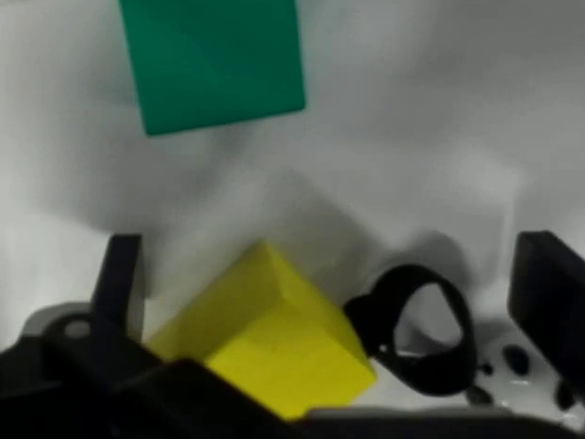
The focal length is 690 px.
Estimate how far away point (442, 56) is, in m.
0.150
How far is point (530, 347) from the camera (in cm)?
16.4
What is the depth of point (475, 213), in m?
0.162
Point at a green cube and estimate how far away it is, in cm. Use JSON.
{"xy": [206, 8], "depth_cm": 11.5}
